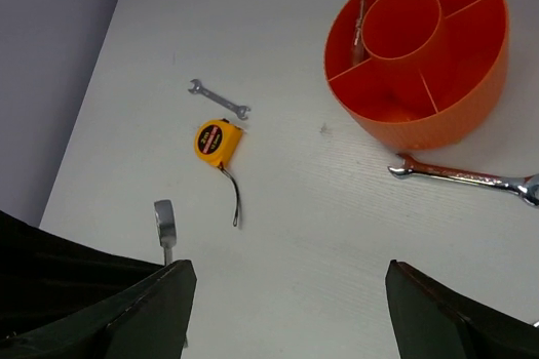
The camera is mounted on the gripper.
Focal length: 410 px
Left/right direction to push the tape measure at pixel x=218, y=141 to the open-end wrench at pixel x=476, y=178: right.
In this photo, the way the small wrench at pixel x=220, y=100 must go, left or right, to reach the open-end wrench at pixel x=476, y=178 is right.
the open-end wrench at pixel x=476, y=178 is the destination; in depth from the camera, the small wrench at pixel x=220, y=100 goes closer
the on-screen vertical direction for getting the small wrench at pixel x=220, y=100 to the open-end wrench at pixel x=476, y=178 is down
